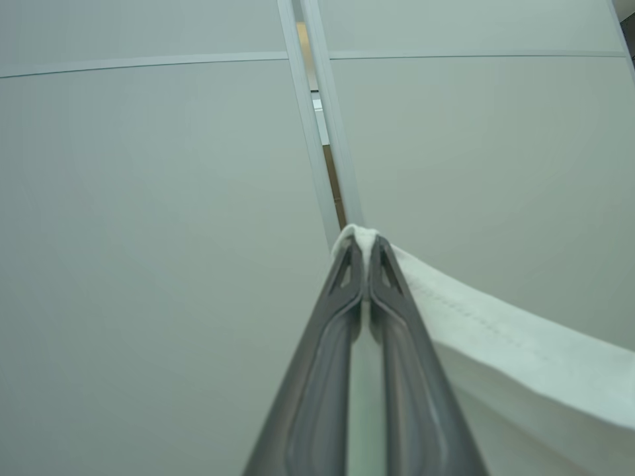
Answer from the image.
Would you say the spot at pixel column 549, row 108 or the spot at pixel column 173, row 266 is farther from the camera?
spot at pixel column 549, row 108
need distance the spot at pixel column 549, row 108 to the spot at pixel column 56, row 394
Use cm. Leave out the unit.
115.9
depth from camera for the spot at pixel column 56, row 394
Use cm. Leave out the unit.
53.6
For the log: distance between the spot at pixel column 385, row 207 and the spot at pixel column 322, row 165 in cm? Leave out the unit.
15.4
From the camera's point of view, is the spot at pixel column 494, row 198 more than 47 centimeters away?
yes
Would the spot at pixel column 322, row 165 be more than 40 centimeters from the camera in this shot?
yes
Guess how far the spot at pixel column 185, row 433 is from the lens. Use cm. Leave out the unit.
55.9
